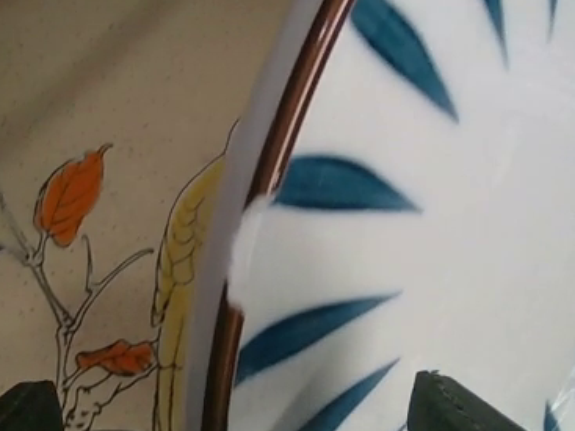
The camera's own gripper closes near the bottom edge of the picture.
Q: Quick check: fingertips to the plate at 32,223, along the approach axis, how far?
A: 6 cm ahead.
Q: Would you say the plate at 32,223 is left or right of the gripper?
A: Left, judging by the image.
